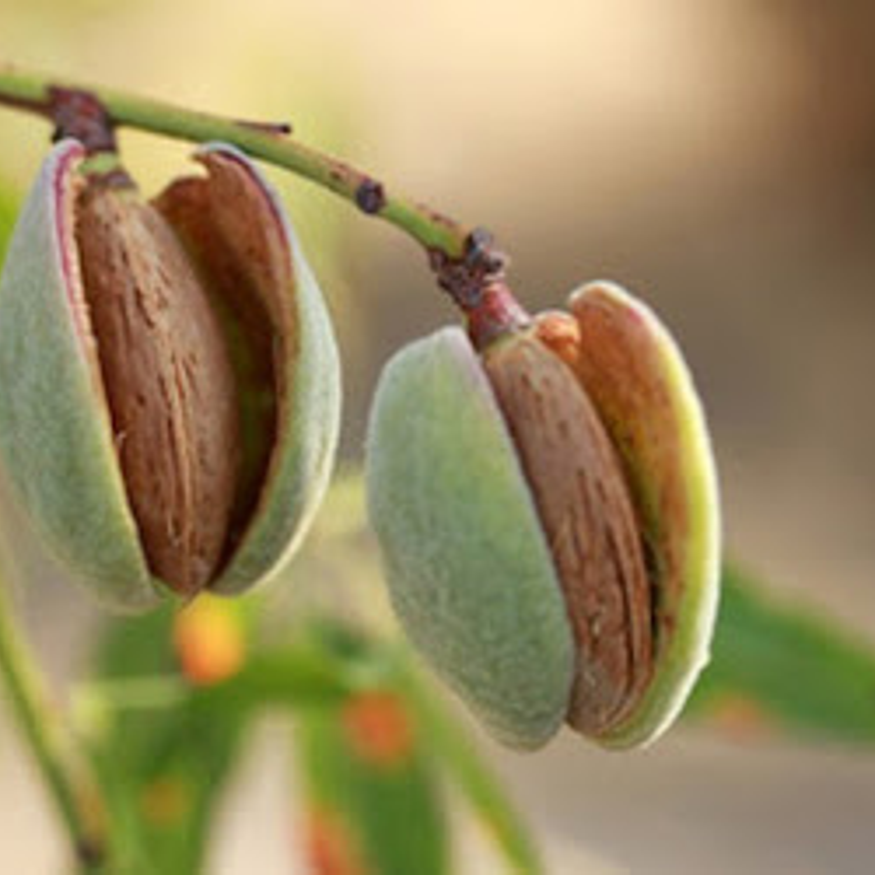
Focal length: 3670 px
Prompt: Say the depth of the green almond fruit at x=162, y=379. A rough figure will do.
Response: 28 centimeters

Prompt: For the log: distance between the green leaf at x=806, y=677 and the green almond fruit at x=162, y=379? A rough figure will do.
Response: 14 centimeters

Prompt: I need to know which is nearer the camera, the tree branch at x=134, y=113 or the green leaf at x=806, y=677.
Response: The tree branch

